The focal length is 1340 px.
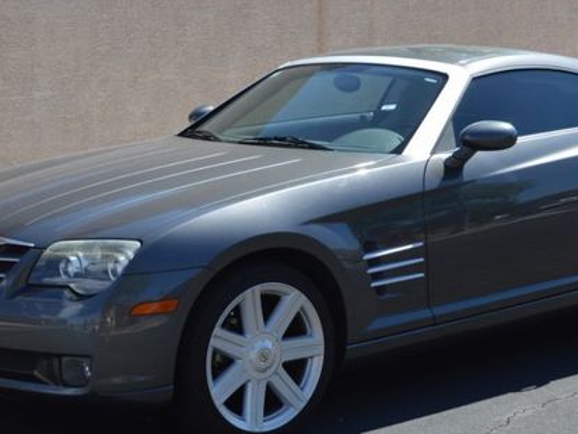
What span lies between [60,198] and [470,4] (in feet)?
28.1

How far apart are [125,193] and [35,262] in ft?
1.84

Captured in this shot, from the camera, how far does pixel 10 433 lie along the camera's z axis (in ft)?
18.0

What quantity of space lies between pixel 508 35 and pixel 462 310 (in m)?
8.21

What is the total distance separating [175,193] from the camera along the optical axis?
5331mm

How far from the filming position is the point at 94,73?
10.4 m

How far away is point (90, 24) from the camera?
10.3m

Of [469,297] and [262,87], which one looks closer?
[469,297]

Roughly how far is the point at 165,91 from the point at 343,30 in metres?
1.96

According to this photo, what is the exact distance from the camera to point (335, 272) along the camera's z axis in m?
5.40

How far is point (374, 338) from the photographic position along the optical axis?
5602 millimetres

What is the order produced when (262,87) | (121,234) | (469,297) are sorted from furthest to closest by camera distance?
(262,87), (469,297), (121,234)

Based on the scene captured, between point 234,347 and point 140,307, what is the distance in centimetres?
49

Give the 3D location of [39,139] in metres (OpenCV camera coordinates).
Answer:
(-1.88, -0.59, 10.17)

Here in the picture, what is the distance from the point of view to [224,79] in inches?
441

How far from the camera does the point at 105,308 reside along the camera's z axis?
4836 mm

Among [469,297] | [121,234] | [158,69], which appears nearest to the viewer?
[121,234]

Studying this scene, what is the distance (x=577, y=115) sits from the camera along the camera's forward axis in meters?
6.70

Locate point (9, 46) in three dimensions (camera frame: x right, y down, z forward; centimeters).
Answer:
(-206, -125, 991)

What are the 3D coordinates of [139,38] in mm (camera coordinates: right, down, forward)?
(-1179, -1405, 10604)

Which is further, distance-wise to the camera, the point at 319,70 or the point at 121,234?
the point at 319,70

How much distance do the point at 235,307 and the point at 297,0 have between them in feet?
22.2

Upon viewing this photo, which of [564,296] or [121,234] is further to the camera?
[564,296]
